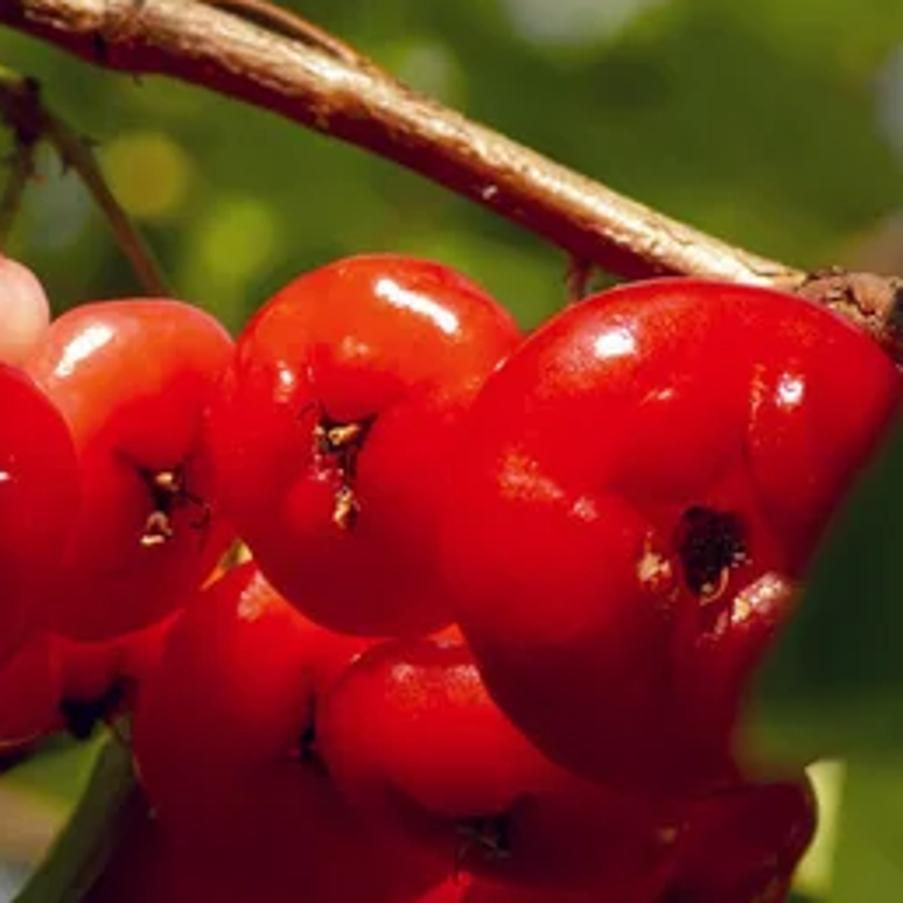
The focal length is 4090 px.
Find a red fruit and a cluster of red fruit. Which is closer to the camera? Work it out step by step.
Red fruit: pixel (652, 512), depth ≈ 36.6 cm
Cluster of red fruit: pixel (351, 624), depth ≈ 40.4 cm
Depths: 36.6 < 40.4
Answer: red fruit
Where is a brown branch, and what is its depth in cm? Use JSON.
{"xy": [64, 15], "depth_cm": 41.9}
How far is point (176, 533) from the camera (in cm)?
41.7
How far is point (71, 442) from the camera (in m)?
0.411
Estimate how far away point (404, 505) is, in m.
0.394
